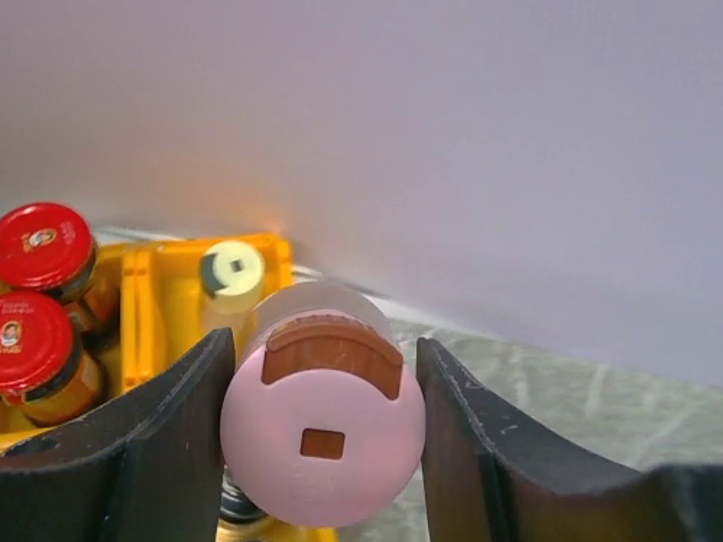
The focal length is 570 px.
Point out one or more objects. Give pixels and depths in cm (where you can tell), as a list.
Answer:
- pink lid (323,422): 11.7 cm
- pale-capped bottle (234,272): 41.7 cm
- yellow bins (167,299)

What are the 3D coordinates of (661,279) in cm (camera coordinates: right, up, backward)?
(23.7, -0.7, -44.6)

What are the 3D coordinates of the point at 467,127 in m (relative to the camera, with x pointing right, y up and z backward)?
(0.064, 0.086, -0.344)

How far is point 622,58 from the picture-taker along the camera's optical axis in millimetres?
286

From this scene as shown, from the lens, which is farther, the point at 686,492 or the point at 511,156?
the point at 511,156

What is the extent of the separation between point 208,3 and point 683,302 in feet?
1.376

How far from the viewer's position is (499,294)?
0.505 meters

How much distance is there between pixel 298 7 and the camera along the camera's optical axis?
0.292 metres

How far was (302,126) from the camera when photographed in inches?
14.44

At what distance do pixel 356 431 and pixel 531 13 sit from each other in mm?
236

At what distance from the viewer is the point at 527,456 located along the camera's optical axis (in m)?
0.074

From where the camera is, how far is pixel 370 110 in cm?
34.5

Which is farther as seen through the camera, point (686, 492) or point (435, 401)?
point (435, 401)

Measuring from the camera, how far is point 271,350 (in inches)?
4.71

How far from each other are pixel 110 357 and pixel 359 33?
32.9cm

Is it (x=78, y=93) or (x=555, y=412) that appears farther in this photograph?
(x=555, y=412)

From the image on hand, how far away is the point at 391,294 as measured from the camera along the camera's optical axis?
0.537m

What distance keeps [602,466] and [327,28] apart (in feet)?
0.920
